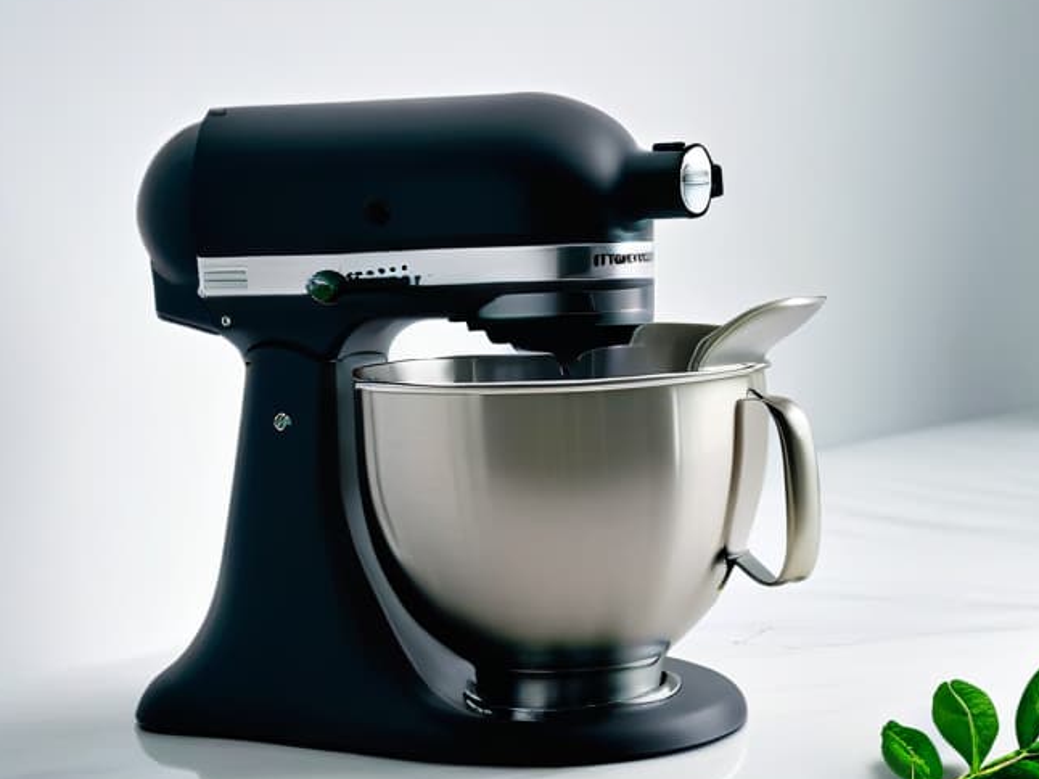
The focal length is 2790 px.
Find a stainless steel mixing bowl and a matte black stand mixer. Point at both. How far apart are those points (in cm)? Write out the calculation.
Stainless steel mixing bowl: at (574, 514), depth: about 133.8 cm
Matte black stand mixer: at (459, 461), depth: about 134.6 cm
Difference across the image: about 6.2 cm
Depth difference = 134.6 - 133.8 = 0.8 cm
Straight-line distance = sqrt(difference across the image^2 + depth difference^2) = sqrt(6.2^2 + 0.8^2) = 6.3 cm
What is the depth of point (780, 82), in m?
2.29
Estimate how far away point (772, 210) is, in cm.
228.5
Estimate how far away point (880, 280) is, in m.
2.42
